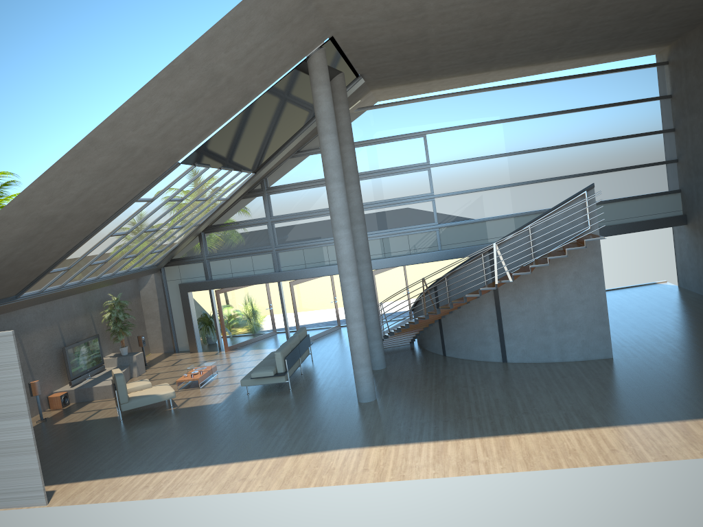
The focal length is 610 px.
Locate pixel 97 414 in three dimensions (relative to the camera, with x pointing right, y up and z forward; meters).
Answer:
(-5.88, -3.50, 14.07)

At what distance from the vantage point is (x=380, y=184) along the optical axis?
58.8ft

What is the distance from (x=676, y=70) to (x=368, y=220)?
31.4ft

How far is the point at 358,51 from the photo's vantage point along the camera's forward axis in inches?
509

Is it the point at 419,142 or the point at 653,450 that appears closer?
the point at 653,450

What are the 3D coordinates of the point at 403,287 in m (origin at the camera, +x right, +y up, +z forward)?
(1.65, -0.75, 19.40)

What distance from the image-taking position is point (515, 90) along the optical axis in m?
17.6

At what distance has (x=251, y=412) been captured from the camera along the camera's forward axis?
41.2 feet

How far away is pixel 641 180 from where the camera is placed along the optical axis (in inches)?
704

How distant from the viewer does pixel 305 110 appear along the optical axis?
48.1 ft

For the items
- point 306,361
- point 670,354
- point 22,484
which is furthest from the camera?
point 306,361

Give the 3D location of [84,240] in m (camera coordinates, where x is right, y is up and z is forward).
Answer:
(-5.49, 0.47, 12.54)

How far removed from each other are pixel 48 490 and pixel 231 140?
7.40 meters

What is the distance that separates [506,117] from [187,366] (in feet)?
38.7

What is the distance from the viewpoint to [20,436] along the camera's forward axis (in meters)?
9.32

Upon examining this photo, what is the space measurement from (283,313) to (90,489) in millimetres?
9530

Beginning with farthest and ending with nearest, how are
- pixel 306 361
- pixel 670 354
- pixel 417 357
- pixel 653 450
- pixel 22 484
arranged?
pixel 306 361 → pixel 417 357 → pixel 670 354 → pixel 22 484 → pixel 653 450

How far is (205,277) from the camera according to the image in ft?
64.0

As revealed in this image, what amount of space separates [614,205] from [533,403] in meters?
9.44

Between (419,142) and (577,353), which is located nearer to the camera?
(577,353)

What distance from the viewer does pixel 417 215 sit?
17916 millimetres

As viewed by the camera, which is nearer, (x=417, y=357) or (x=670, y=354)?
(x=670, y=354)

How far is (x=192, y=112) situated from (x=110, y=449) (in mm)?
6499
